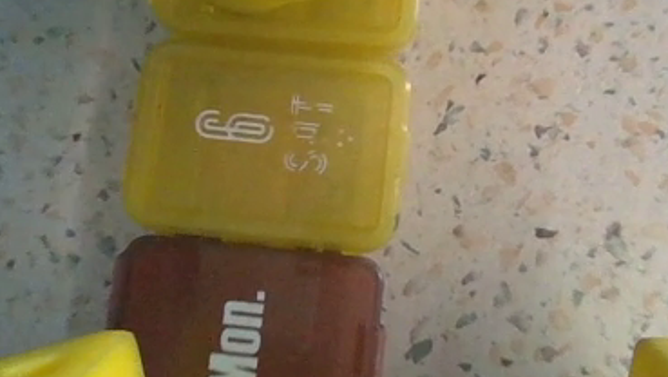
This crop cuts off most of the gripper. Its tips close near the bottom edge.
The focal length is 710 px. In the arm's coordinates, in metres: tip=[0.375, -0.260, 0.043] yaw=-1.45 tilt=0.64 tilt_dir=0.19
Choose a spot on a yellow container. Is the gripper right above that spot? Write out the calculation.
Yellow container: pixel (277, 149)
Going straight down, the gripper lands at: (386, 364)
Gap right in the picture: about -0.014 m
Gap up in the picture: about 0.030 m
Picture right, in the arm's axes = (cos(yaw), sin(yaw)) = (cos(-1.45), sin(-1.45)) = (0.121, -0.993)
Picture up, in the arm's axes = (-sin(yaw), cos(yaw)) = (0.993, 0.121)
Move = gap right * picture right + gap up * picture up = -0.014 * (0.121, -0.993) + 0.030 * (0.993, 0.121) = (0.028, 0.018) m
Target = tip + move = (0.375, -0.260) + (0.028, 0.018) = (0.403, -0.242) m
Length of the move = sqrt(0.028^2 + 0.018^2) = 0.033 m
Lined up (within 0.02 m)? 0.033 >= 0.02, so no
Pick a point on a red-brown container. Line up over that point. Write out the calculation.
Red-brown container: pixel (257, 339)
Going straight down, the gripper lands at: (386, 364)
Gap right in the picture: about -0.018 m
Gap up in the picture: about 0.003 m
Picture right, in the arm's axes = (cos(yaw), sin(yaw)) = (cos(-1.45), sin(-1.45)) = (0.121, -0.993)
Picture up, in the arm's axes = (-sin(yaw), cos(yaw)) = (0.993, 0.121)
Move = gap right * picture right + gap up * picture up = -0.018 * (0.121, -0.993) + 0.003 * (0.993, 0.121) = (0.001, 0.018) m
Target = tip + move = (0.375, -0.260) + (0.001, 0.018) = (0.376, -0.242) m
Length of the move = sqrt(0.001^2 + 0.018^2) = 0.018 m
Already lined up (within 0.02 m)? 0.018 < 0.02, so yes
